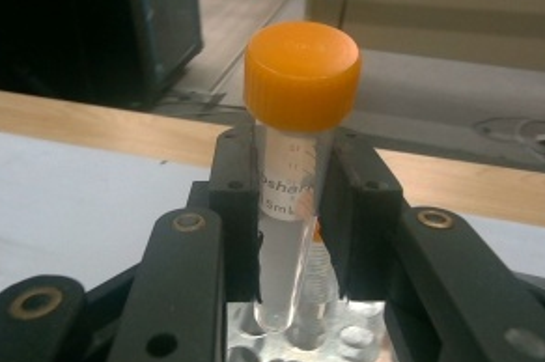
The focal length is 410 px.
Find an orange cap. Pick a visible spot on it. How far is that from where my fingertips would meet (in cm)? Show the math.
Where the fingertips would meet: pixel (291, 187), depth ≈ 11.2 cm
Orange cap: pixel (301, 53), depth ≈ 6.2 cm
Forward = object depth − fingertip depth = 6.2 − 11.2 = -5.0 cm
Right of the fingertips ≈ -0.2 cm
Down from the fingertips ≈ -2.4 cm
Total distance = √(forward² + right² + down²) = √((-5.0)² + (-0.2)² + (-2.4)²) = 5.5 cm
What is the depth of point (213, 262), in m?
0.06
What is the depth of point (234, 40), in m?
2.38
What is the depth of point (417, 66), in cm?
211.8
